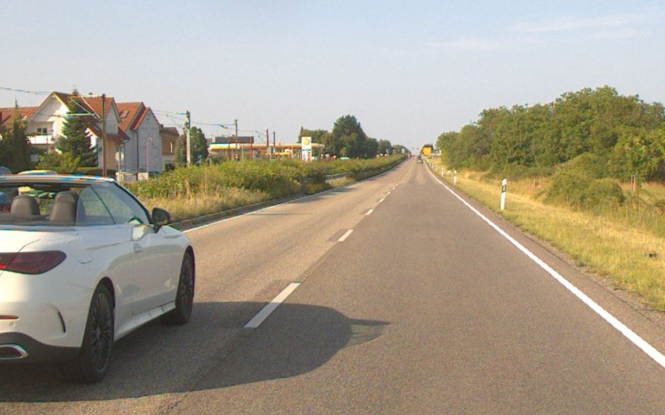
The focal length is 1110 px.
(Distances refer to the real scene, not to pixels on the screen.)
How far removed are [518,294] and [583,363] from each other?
474 cm

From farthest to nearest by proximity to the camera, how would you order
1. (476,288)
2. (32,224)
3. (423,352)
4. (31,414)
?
(476,288), (423,352), (32,224), (31,414)

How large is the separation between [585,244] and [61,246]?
16.4m

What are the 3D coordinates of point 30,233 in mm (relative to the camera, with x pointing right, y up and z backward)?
(-2033, -161, -7745)

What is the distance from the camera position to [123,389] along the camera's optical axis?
7.76 metres

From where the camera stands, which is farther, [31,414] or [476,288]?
[476,288]

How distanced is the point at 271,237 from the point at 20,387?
56.8 feet

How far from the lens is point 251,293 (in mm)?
13449

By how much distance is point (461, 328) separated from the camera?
10696 millimetres

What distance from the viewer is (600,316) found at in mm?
11407

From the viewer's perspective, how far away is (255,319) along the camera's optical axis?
1123cm

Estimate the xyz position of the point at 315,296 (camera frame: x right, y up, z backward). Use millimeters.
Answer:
(-188, -996, -13216)

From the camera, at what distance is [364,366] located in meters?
8.51

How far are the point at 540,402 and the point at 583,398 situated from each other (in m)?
0.33

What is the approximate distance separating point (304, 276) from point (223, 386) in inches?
303

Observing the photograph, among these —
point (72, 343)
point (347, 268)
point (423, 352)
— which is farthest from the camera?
point (347, 268)

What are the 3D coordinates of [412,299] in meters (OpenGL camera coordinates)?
(0.92, -1.01, -12.73)

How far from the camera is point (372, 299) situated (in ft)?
42.4

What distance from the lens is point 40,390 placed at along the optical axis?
663 cm

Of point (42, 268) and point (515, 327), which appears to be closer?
point (42, 268)

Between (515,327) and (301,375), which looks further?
(515,327)

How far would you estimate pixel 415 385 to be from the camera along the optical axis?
7.87 meters

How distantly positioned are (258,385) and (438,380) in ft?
4.25
